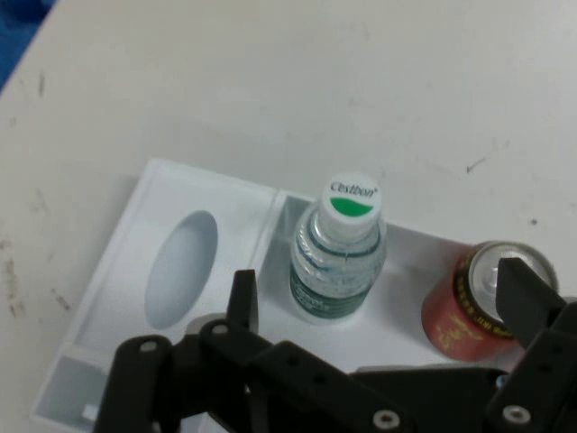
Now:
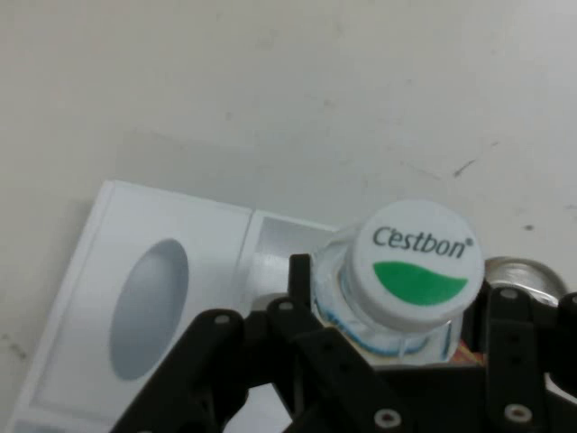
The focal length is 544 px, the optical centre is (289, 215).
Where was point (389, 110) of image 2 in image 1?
[408, 108]
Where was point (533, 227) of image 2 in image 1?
[536, 222]
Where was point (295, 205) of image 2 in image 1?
[316, 190]
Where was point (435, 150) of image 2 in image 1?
[450, 147]
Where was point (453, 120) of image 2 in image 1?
[468, 120]
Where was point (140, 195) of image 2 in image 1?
[178, 170]
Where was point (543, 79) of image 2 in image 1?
[557, 86]
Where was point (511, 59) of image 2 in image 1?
[528, 66]
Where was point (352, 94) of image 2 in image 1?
[376, 92]
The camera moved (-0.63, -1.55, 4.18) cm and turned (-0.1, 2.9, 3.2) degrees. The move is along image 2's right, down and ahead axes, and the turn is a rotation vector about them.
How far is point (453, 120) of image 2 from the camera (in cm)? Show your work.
Same point in image 1: (468, 120)
Lens distortion: small
With the camera's turn undone = (468, 120) rotated by (0.1, -2.9, -3.2) degrees = (433, 112)
Shift in x = 433 - 453 = -20 px
Pixels from centre = 433 - 289 = 144 px
Depth = (focal length * move right - pixels from centre * move ahead) / shift = (544 * (-0.63) - 144 * 4.18) / (-20) = (-342.72 - 601.92) / (-20) = -944.64 / (-20) = 47.2 cm
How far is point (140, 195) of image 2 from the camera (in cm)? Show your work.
Same point in image 1: (178, 170)
Lens distortion: small
With the camera's turn undone = (178, 170) rotated by (0.1, -2.9, -3.2) degrees = (147, 176)
Shift in y = 176 - 195 = -19 px
Pixels from centre = 176 - 215 = -39 px
Depth = (focal length * move down - pixels from centre * move ahead) / shift = (544 * (-1.55) - (-39) * 4.18) / (-19) = (-843.2 - (-163.02)) / (-19) = -680.18 / (-19) = 35.8 cm
